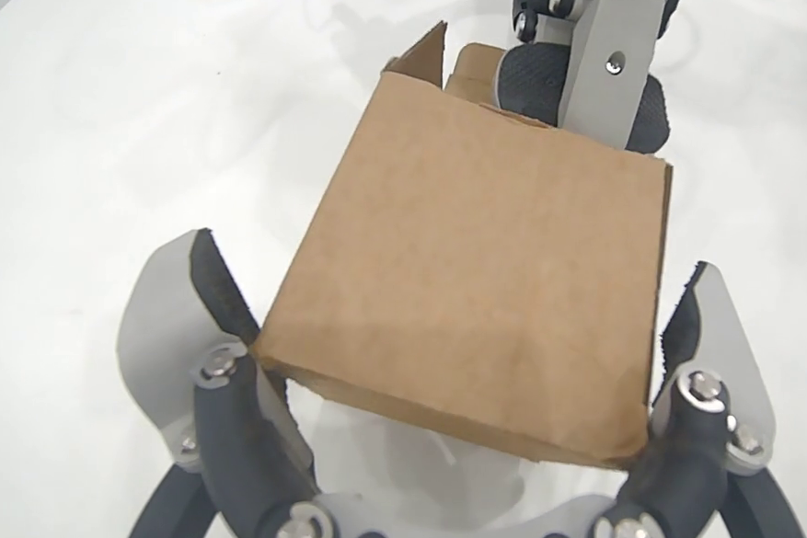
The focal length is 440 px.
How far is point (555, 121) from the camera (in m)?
0.14
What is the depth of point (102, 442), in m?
0.14
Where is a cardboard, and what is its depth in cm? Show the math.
Location: (473, 279)
Edges: (329, 185), (653, 334)
Span in the image = sqrt((653 - 329)^2 + (334 - 185)^2) = 357 px
True span: about 8.4 cm
Distance = focal length * true span / span in the image = 440 * 8.4 / 357 = 10.4 cm
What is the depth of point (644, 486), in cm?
6.9
